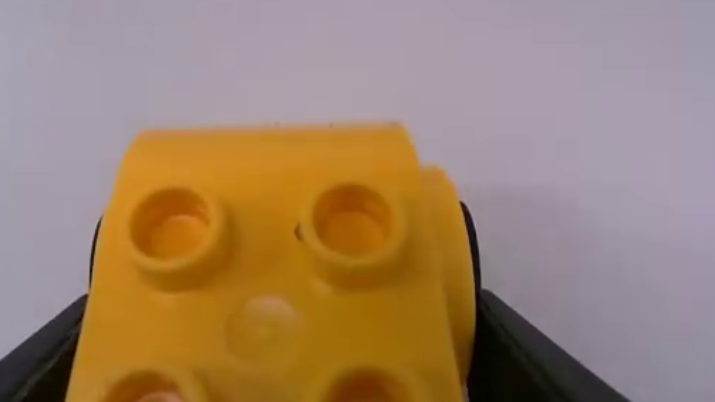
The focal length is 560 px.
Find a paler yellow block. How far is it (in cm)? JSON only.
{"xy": [280, 306], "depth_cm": 6.7}
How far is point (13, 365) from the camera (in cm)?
6.9
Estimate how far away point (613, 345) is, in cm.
10.1
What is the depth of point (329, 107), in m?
0.14
